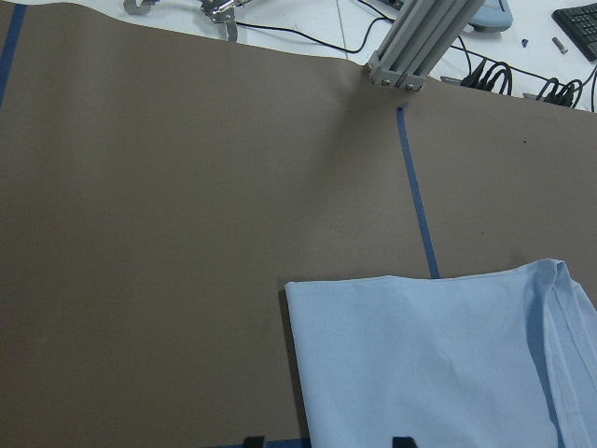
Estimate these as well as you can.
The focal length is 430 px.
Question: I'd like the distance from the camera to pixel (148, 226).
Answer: 35.8cm

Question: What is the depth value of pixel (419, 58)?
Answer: 48.4cm

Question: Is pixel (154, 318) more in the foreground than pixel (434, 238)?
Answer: yes

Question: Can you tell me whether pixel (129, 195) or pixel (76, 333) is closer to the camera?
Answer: pixel (76, 333)

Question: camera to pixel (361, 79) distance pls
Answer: 51.6cm

